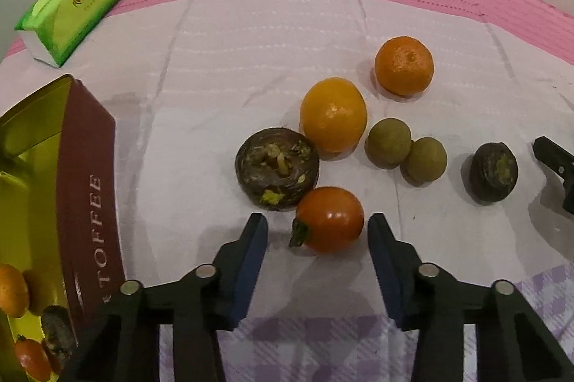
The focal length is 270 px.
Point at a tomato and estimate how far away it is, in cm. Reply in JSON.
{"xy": [329, 223], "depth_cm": 10.6}
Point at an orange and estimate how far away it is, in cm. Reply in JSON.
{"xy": [403, 65], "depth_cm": 14.7}
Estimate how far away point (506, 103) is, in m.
0.177
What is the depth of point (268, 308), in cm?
11.1
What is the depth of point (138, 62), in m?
0.166
